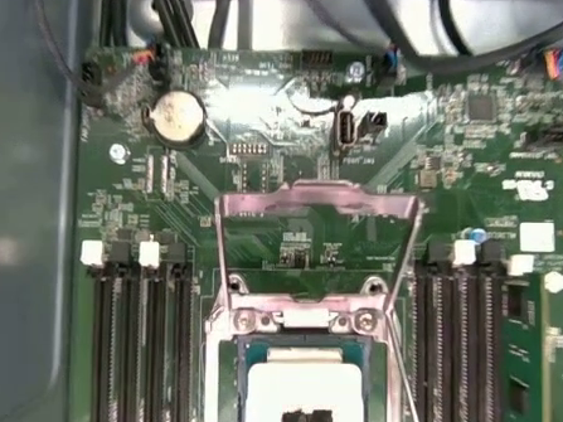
Input: What's the z-distance of the round shiny coin battery at (176,115) from the camera?
a: 0.20 m
b: 0.10 m
Output: a
Input: Depth estimate for the spot at pixel (278,154), please.
a: 0.10 m
b: 0.20 m
c: 0.39 m
d: 0.75 m
Output: b
Input: How far back from the lens is the spot at pixel (440,336)?
a: 0.19 m
b: 0.10 m
Output: a
